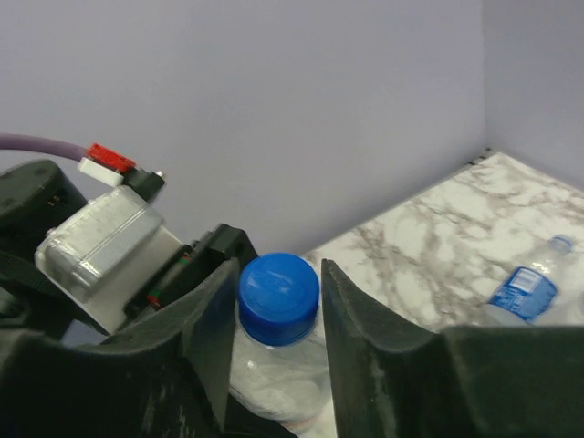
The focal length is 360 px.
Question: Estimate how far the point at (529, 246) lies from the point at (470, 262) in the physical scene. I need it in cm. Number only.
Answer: 9.8

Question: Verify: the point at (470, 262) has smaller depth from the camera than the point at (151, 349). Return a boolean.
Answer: false

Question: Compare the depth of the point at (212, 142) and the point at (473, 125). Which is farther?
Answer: point at (473, 125)

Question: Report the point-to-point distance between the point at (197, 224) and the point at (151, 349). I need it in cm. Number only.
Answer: 64.2

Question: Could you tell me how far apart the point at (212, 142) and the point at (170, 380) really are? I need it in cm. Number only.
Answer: 57.7

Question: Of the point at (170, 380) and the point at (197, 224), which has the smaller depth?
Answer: point at (170, 380)

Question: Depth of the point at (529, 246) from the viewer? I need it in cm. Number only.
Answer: 59.8

